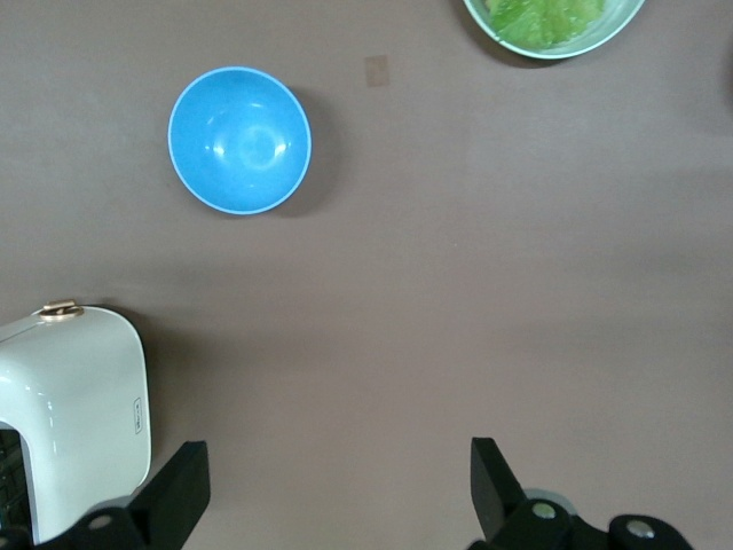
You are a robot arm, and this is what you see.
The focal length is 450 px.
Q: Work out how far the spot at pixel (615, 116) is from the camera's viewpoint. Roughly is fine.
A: 47 centimeters
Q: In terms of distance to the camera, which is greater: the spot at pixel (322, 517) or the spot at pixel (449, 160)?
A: the spot at pixel (322, 517)
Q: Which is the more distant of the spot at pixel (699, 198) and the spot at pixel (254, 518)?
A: the spot at pixel (254, 518)
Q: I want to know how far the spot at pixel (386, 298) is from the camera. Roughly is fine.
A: 51 centimeters
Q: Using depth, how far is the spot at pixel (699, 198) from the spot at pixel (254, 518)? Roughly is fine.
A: 65 centimeters
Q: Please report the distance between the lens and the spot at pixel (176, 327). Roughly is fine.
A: 51 centimeters
